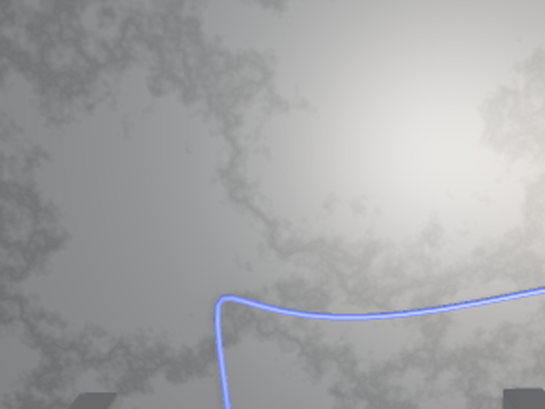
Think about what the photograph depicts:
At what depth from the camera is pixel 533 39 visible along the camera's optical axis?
1.057ft

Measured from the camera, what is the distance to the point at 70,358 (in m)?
0.368

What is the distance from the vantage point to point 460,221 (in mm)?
343

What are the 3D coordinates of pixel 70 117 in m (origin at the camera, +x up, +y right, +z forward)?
(0.050, -0.118, 0.340)

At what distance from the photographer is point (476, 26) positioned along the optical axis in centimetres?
32.2

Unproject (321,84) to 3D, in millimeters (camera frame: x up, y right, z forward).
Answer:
(70, 29, 331)

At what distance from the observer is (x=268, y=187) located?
0.343 m

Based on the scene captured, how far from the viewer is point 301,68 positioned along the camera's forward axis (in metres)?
0.330

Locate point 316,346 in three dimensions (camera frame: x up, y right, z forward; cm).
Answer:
(-9.2, 2.9, 36.1)

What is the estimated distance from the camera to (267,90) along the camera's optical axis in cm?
33.3

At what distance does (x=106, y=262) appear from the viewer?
14.00 inches

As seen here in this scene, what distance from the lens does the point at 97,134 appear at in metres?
0.341
